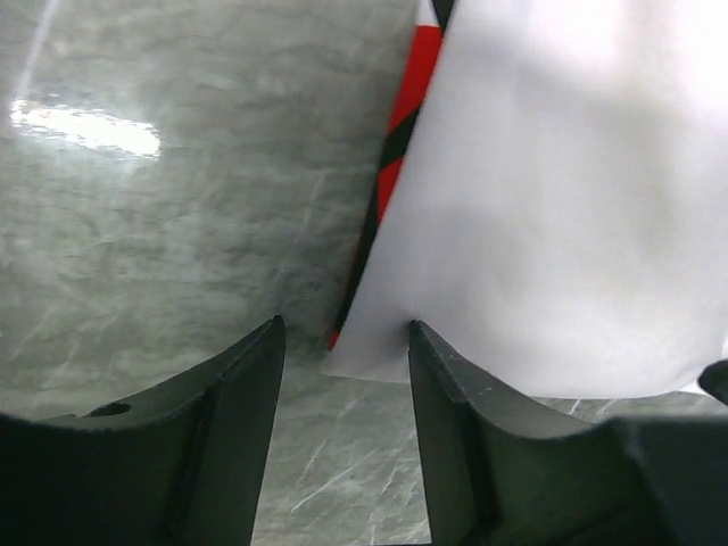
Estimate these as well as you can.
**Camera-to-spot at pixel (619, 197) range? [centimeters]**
about 14.6 cm

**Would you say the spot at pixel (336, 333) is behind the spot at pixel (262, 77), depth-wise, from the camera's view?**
yep

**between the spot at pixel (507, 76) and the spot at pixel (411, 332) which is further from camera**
the spot at pixel (411, 332)

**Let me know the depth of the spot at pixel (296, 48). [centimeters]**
about 11.1 cm

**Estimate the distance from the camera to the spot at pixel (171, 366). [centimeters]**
about 15.1 cm

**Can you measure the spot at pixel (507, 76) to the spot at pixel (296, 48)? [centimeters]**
about 5.8 cm

